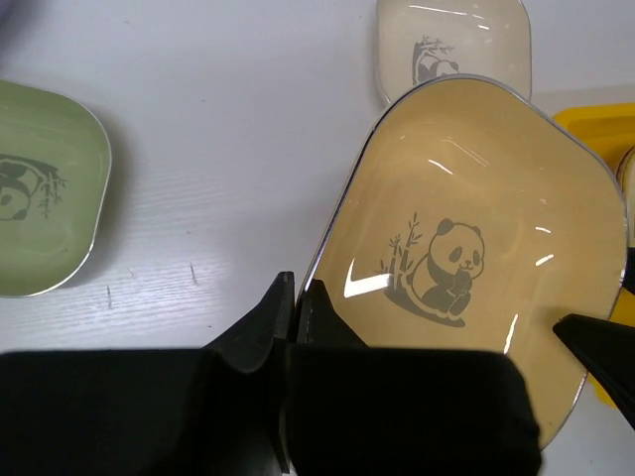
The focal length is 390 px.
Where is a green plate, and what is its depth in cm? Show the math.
Position in the image: (54, 143)
Edge pixels: (55, 94), (55, 287)
Size in pixels = 287 - 94 = 193 px
Actual size: about 13.6 cm
Depth = focal length * actual size / size in pixels = 390 * 13.6 / 193 = 27.5 cm
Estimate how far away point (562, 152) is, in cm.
16.6
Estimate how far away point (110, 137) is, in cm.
30.1
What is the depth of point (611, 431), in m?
0.371
